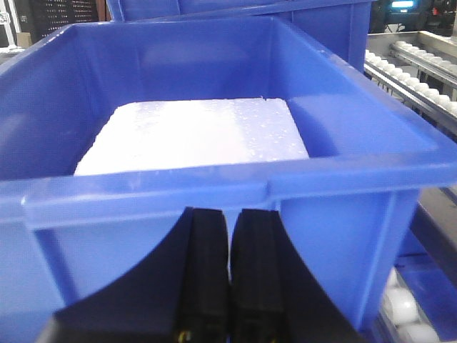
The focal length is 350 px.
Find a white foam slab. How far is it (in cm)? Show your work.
Pixel: (193, 136)
Endpoints: (94, 140), (295, 125)
Size in pixels = sqrt((295 - 94)^2 + (140 - 125)^2) = 202 px
True size: about 24.6 cm
Depth = focal length * true size / size in pixels = 350 * 24.6 / 202 = 42.6 cm
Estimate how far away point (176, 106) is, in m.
0.50
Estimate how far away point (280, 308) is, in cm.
7.1
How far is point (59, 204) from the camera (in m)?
0.19
